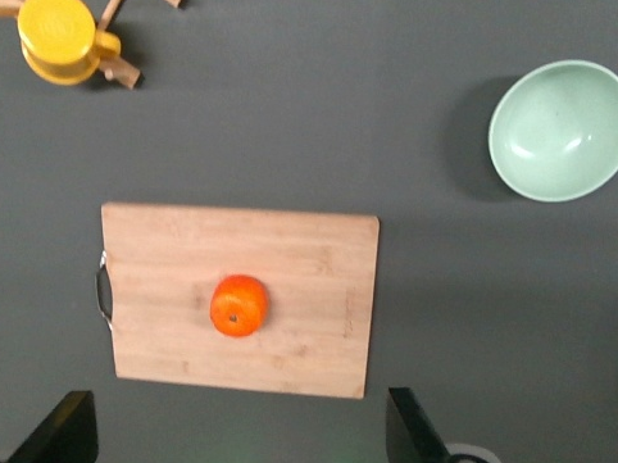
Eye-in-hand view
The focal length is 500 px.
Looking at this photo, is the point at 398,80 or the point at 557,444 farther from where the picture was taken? the point at 557,444
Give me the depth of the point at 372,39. 0.53 m
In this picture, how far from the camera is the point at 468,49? 0.53 m
